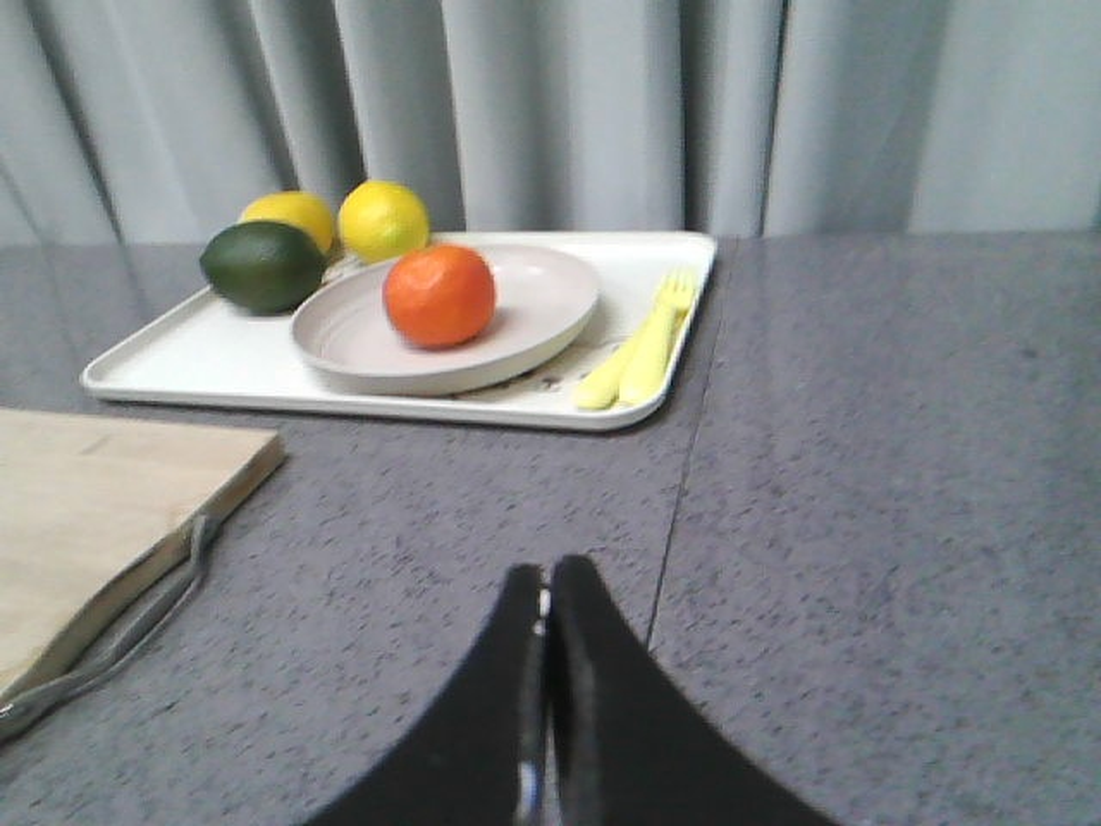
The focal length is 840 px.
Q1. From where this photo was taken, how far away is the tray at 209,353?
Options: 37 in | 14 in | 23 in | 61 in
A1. 23 in

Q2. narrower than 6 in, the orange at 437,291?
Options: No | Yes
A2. Yes

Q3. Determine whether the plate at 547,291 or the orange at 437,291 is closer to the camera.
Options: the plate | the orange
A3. the orange

